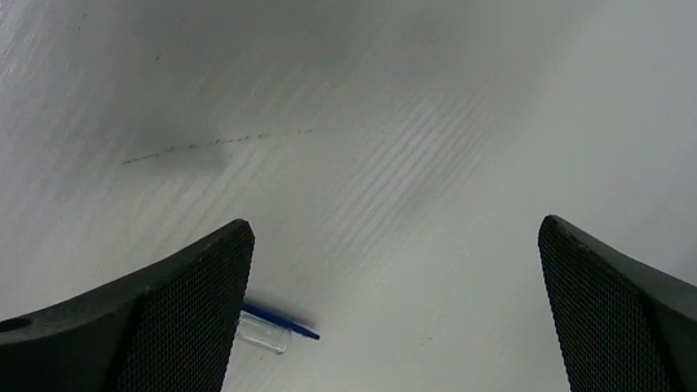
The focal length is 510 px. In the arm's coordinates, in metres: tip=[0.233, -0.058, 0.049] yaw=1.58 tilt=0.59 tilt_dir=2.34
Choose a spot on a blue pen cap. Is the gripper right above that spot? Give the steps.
Blue pen cap: pixel (265, 327)
Spot straight below the gripper: (339, 160)
Offset right in the image ≈ -0.036 m
Offset up in the image ≈ -0.068 m
Image right, in the arm's axes = (cos(yaw), sin(yaw)) = (cos(1.58), sin(1.58)) = (-0.009, 1.000)
Image up, in the arm's axes = (-sin(yaw), cos(yaw)) = (-1.000, -0.009)
Move = offset right × image right + offset up × image up = -0.036 × (-0.009, 1.000) + (-0.068) × (-1.000, -0.009) = (0.068, -0.035) m
New position = tip + move = (0.233, -0.058) + (0.068, -0.035) = (0.301, -0.093) m
Length of the move = √(0.068² + (-0.035)²) = 0.076 m
Lined up (within 0.02 m)? 0.076 ≥ 0.02, so no
